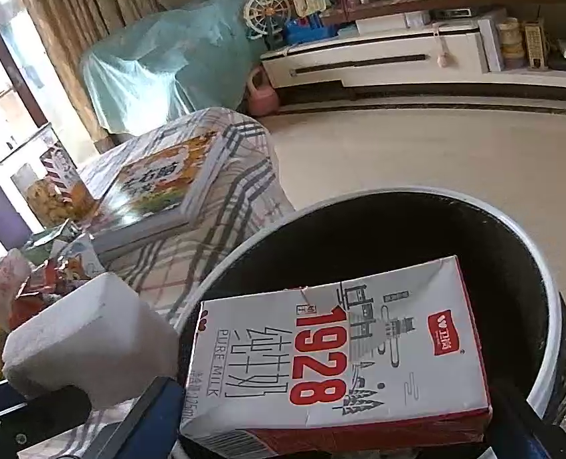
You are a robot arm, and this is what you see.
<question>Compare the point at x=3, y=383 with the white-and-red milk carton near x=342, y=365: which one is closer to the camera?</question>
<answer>the white-and-red milk carton near x=342, y=365</answer>
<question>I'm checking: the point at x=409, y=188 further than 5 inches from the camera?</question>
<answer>yes</answer>
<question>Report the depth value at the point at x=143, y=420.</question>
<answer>3 inches</answer>
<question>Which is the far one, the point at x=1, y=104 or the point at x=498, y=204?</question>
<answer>the point at x=1, y=104</answer>
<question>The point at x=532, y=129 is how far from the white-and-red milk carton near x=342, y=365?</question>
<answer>55 inches</answer>
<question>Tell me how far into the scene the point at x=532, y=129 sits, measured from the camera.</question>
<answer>46 inches</answer>
